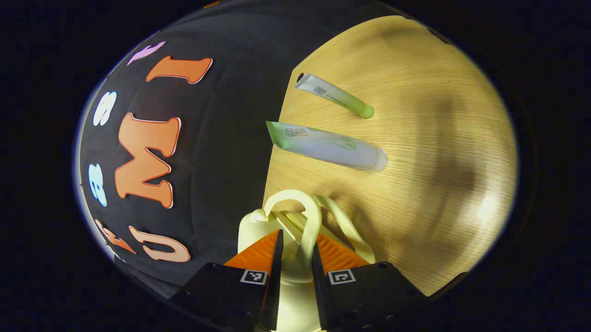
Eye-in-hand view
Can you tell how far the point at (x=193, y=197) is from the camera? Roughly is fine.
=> About 28 cm from the camera.
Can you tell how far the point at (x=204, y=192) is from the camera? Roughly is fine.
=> About 29 cm from the camera.
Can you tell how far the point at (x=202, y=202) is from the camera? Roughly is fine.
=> About 29 cm from the camera.
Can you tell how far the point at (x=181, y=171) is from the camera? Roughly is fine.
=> About 26 cm from the camera.
